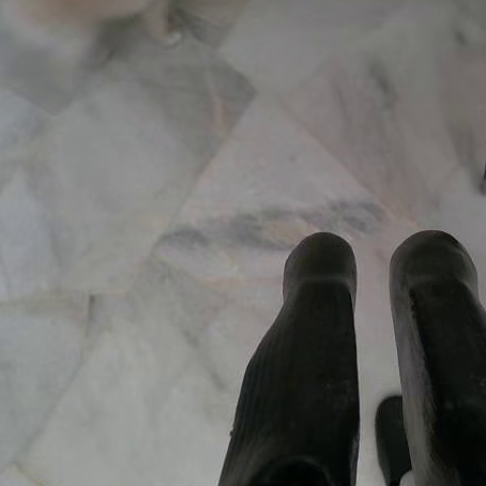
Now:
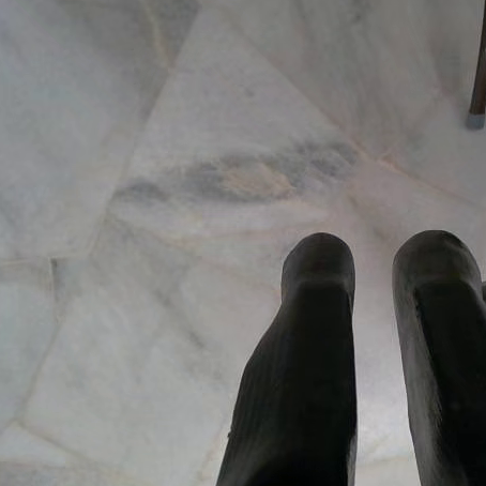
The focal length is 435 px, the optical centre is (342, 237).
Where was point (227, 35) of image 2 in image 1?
[278, 114]
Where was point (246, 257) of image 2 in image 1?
[276, 301]
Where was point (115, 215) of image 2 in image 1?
[157, 257]
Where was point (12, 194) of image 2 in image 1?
[66, 234]
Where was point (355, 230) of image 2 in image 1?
[380, 280]
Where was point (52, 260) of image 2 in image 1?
[90, 296]
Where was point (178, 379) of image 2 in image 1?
[193, 423]
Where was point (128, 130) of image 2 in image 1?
[182, 184]
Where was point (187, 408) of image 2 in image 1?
[199, 455]
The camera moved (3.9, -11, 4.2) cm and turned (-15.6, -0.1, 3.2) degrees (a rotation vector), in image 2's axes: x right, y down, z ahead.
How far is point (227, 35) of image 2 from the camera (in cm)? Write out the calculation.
Same point in image 1: (278, 114)
Lens distortion: small
With the camera's turn undone = (278, 114) rotated by (15.6, 0.1, -3.2) degrees = (260, -24)
Parallax in y = -24 - 35 = -59 px
Pixels from centre = -24 - 237 = -261 px
Depth = (focal length × move down - pixels from centre × move ahead) / parallax = (435 × (-11) - (-261) × 4.2) / (-59) = (-4785 - (-1096.2)) / (-59) = -3688.8 / (-59) = 62.5 cm
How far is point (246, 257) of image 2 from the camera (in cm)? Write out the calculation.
Same point in image 1: (276, 301)
Lens distortion: small
With the camera's turn undone = (276, 301) rotated by (15.6, 0.1, -3.2) degrees = (277, 185)
Parallax in y = 185 - 257 = -72 px
Pixels from centre = 185 - 237 = -52 px
Depth = (focal length × move down - pixels from centre × move ahead) / parallax = (435 × (-11) - (-52) × 4.2) / (-72) = (-4785 - (-218.4)) / (-72) = -4566.6 / (-72) = 63.4 cm
